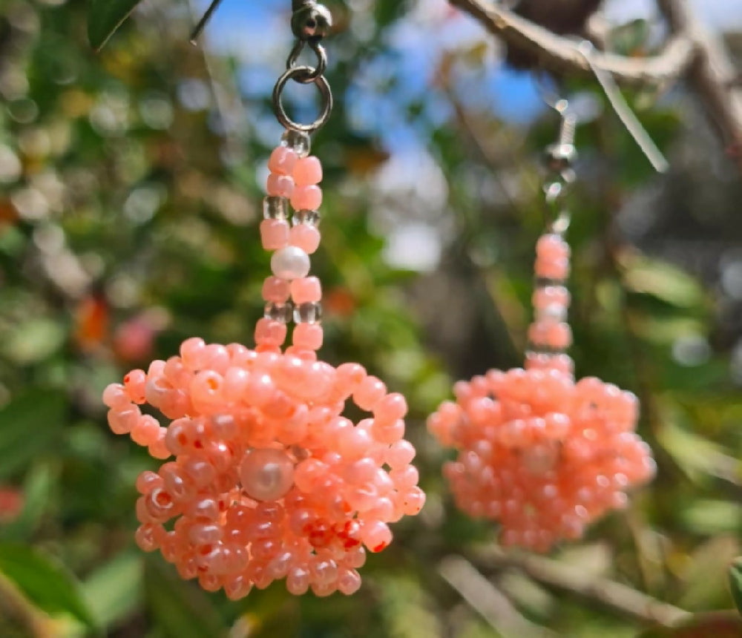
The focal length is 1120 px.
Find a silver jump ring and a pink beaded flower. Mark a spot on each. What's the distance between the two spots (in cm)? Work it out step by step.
Silver jump ring: at (300, 78), depth ≈ 10.5 cm
Pink beaded flower: at (270, 433), depth ≈ 9.7 cm
Difference in the image plane ≈ 3.2 cm
Depth difference = 10.5 − 9.7 = 0.8 cm
Total distance = √(difference in the image plane² + depth difference²) = √(3.2² + 0.8²) = 3.3 cm
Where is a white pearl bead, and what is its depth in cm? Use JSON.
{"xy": [266, 474], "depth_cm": 9.5}
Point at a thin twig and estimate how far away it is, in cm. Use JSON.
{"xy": [585, 585], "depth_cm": 16.9}
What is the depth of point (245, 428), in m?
0.097
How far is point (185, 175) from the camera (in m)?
0.225
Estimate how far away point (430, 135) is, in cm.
22.1
